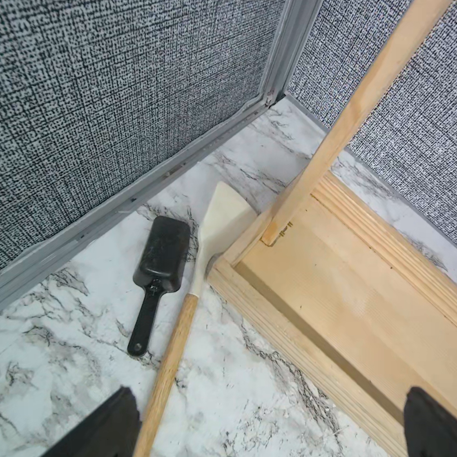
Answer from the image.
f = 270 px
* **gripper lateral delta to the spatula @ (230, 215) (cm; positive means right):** -4.4
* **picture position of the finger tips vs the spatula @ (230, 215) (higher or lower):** lower
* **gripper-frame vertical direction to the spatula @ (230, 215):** down
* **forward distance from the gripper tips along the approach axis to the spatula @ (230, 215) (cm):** 26.8
